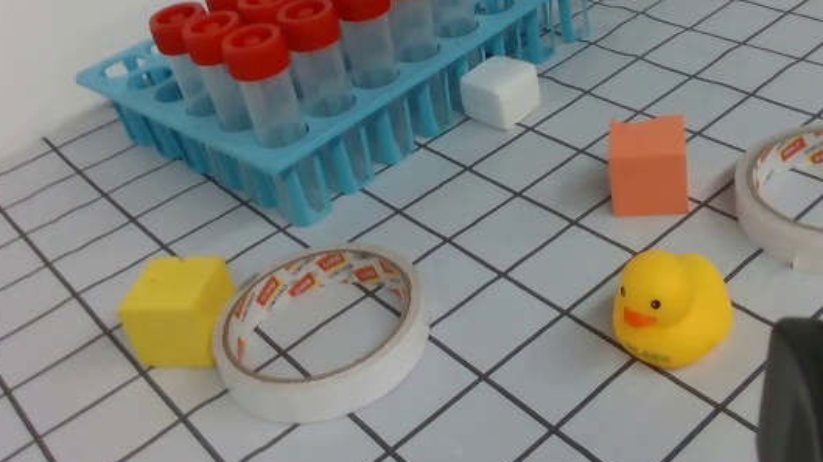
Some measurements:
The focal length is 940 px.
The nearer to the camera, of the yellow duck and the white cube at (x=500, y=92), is the yellow duck.
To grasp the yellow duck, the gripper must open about 4.9cm.
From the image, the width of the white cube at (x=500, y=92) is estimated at 4.8cm.
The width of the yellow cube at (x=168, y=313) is 4.1cm.
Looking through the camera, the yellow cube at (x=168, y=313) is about 40.7cm away.
